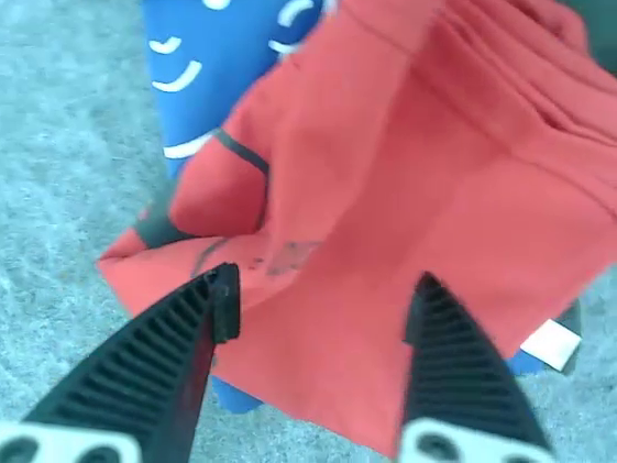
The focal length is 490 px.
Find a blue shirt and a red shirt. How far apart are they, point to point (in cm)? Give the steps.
Blue shirt: pixel (232, 33), depth ≈ 17.2 cm
Red shirt: pixel (408, 189), depth ≈ 17.5 cm
Offset in the image plane ≈ 8.2 cm
Depth offset = 17.5 - 17.2 = 0.3 cm
Total distance = sqrt(offset in the image plane^2 + depth offset^2) = sqrt(8.2^2 + 0.3^2) = 8.2 cm
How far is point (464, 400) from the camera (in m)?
0.085
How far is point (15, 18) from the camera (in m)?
0.195
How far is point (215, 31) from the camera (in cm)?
17.3
